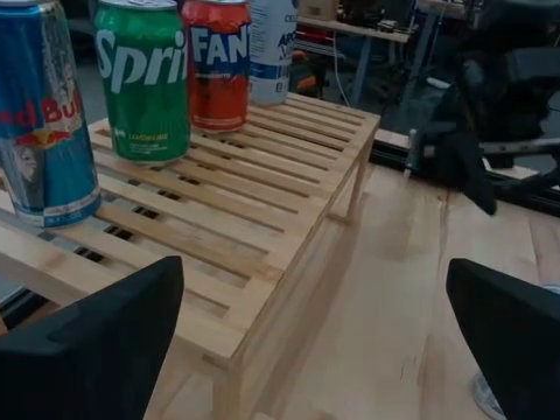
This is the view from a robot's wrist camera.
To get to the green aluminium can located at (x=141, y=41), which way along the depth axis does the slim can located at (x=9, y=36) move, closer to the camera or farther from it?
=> farther
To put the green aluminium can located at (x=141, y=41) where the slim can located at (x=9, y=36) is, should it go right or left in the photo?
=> left
